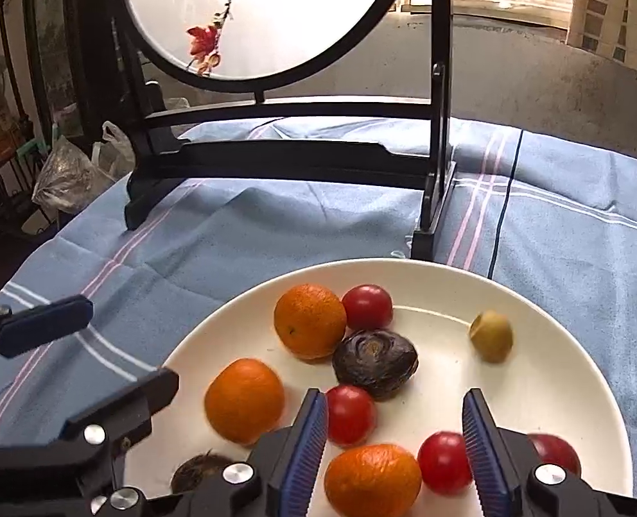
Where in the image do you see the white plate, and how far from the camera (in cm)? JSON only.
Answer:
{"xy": [573, 376], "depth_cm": 17.3}

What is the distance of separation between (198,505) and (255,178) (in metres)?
0.37

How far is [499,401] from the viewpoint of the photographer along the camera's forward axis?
191 millimetres

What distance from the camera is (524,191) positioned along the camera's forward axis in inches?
14.33

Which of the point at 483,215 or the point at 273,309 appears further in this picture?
the point at 483,215

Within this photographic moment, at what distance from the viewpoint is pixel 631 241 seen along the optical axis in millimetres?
283

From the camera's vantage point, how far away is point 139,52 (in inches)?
15.08

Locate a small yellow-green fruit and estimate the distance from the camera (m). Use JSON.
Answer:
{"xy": [492, 337], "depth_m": 0.202}

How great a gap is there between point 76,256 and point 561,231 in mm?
511

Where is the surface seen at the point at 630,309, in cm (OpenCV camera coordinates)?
(23.1, 3.3, 22.6)

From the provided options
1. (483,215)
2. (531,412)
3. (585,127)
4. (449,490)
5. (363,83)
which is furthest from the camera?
(363,83)

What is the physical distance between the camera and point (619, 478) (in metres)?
0.12

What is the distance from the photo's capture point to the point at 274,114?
35.7 centimetres

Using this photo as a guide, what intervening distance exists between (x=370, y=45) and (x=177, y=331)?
0.92m

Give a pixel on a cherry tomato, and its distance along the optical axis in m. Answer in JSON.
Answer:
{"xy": [443, 462], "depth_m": 0.152}

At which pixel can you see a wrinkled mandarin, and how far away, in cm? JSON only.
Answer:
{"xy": [372, 482], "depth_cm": 13.9}

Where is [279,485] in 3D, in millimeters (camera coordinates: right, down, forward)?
(-10, 48, 75)

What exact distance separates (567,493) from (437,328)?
0.587ft

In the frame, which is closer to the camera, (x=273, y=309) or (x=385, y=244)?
(x=273, y=309)

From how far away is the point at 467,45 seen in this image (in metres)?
0.82

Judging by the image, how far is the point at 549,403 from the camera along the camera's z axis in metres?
0.18
